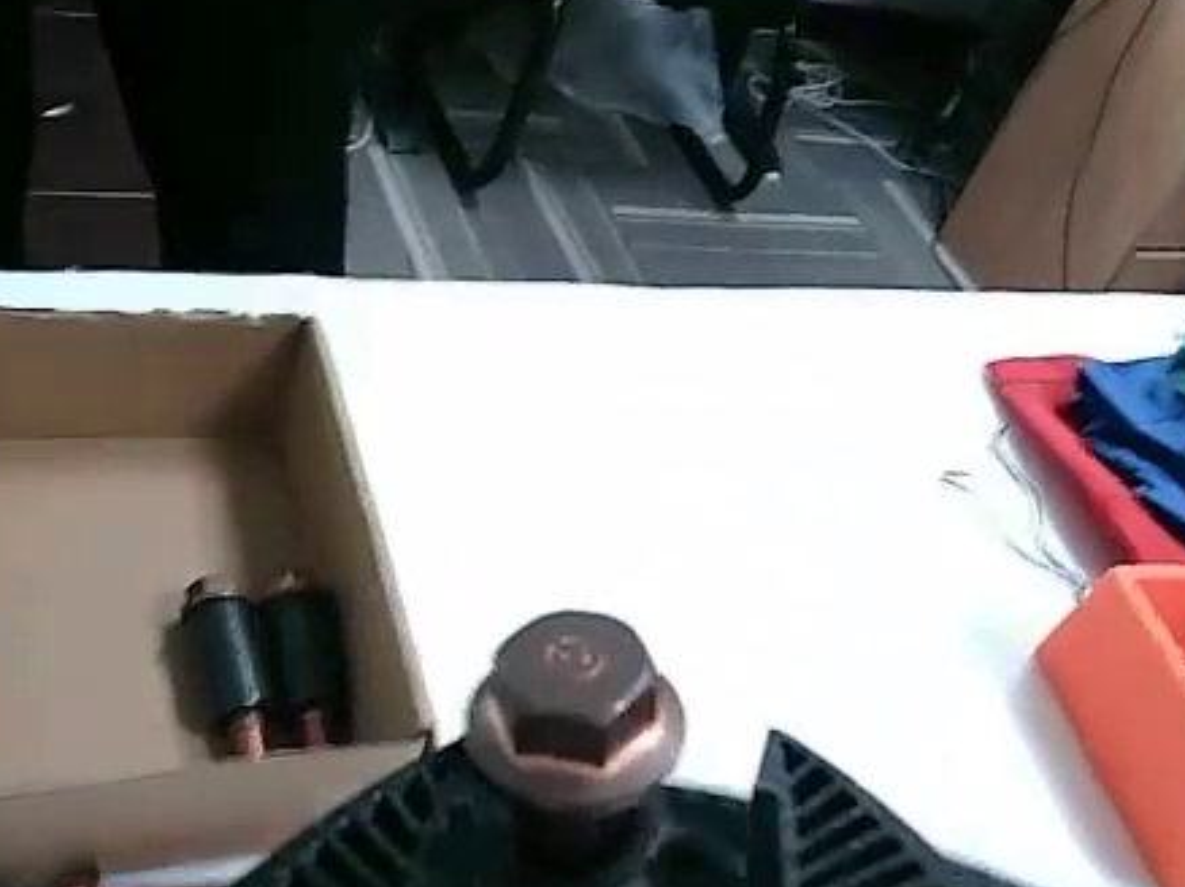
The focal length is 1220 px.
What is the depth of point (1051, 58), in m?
1.706
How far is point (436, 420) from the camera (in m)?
0.434
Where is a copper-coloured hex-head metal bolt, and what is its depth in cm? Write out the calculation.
Pixel: (577, 728)
Opposite edges: (492, 668), (671, 764)
Apparent size = √((671 − 492)² + (764 − 668)²) = 203 px
Actual size ≈ 2.1 cm
Depth = focal length × actual size / apparent size = 1220 × 2.1 / 203 = 12.6 cm
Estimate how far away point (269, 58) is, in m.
0.851
